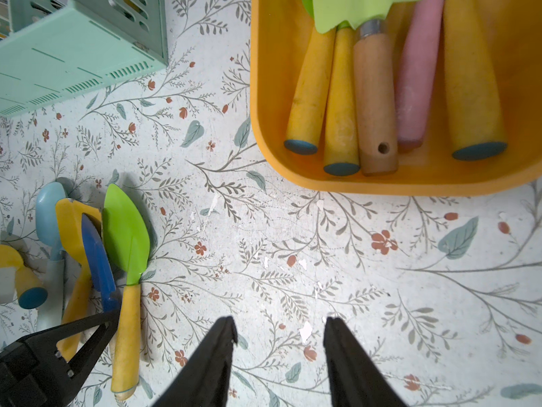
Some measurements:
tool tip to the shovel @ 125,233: 252 mm
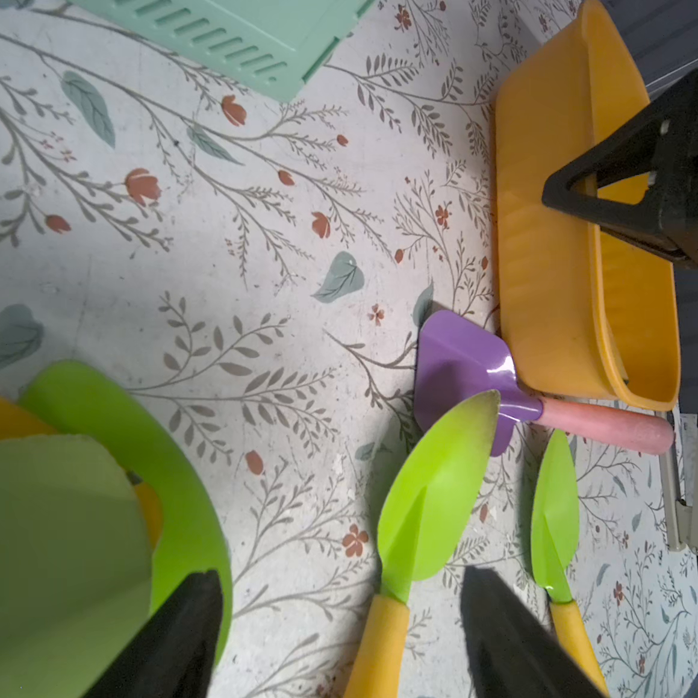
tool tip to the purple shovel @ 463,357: 169 mm
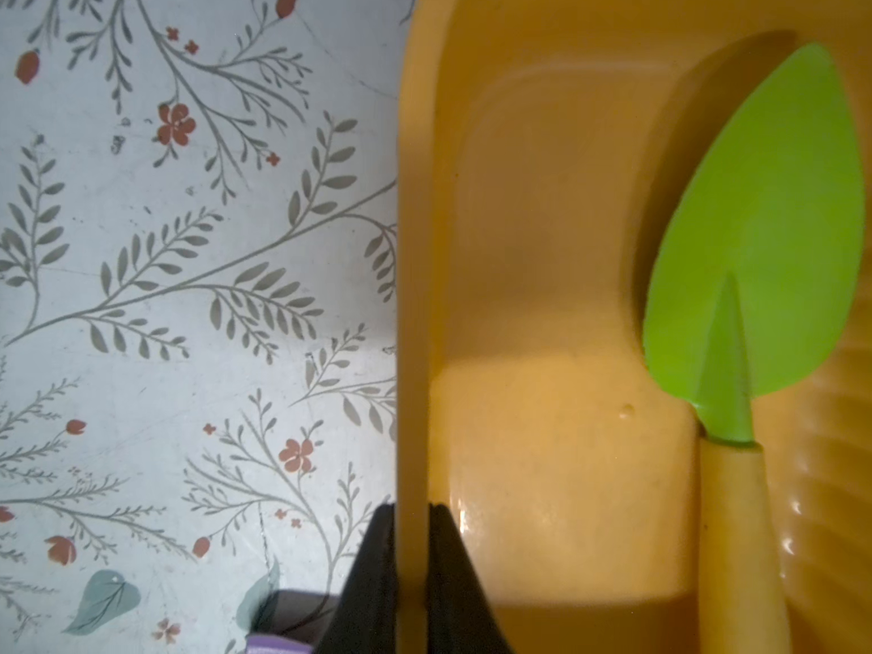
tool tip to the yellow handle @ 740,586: 123 mm
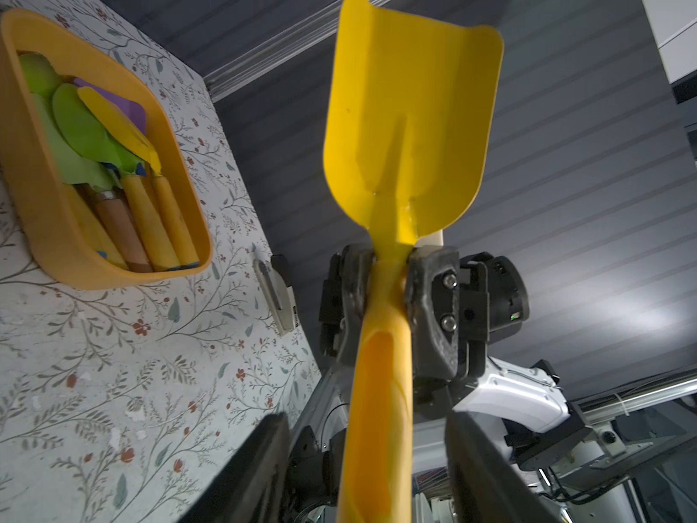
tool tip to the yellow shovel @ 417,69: 150 mm
